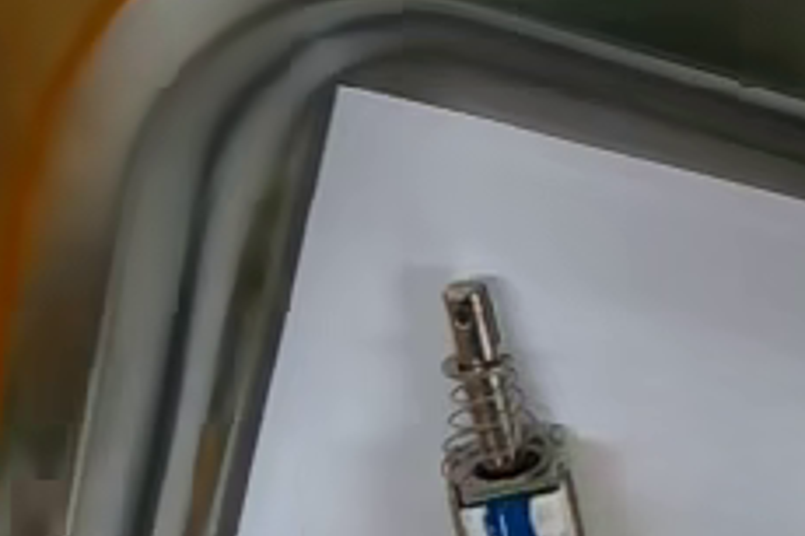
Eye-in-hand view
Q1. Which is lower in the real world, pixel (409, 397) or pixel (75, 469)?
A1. pixel (409, 397)

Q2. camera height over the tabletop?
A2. roughly 16.1 centimetres

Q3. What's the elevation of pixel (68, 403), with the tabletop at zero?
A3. roughly 2.6 centimetres

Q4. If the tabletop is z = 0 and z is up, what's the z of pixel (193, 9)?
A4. roughly 2.8 centimetres

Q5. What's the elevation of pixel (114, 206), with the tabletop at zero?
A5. roughly 2.6 centimetres

